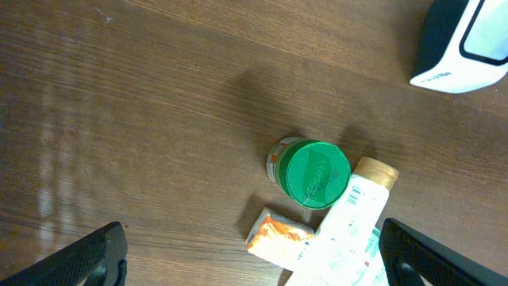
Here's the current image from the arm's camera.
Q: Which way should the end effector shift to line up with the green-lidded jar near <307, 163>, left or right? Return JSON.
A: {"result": "right"}
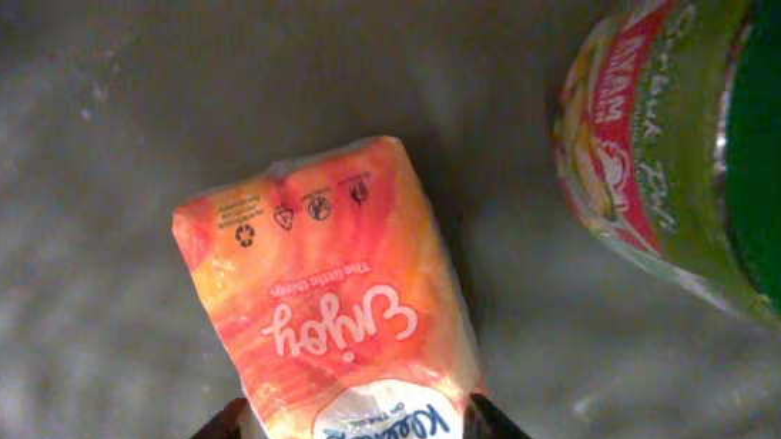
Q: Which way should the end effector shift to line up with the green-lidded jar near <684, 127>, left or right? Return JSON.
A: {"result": "right"}
